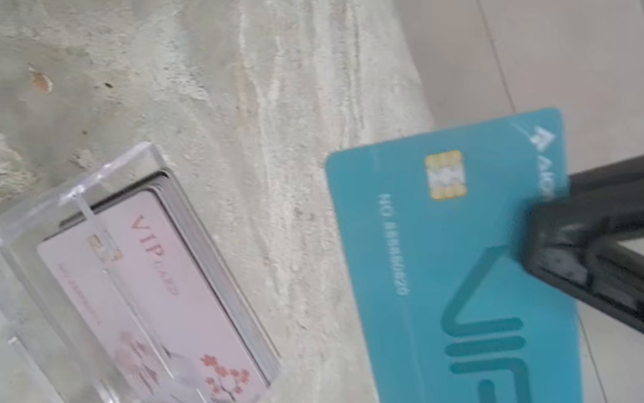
Given 8 cm, is point (433,276) nearer the camera than that? -> no
Given 20 cm, is point (260,206) nearer the camera than that? -> no
Given 25 cm, is point (392,402) nearer the camera than that? -> yes
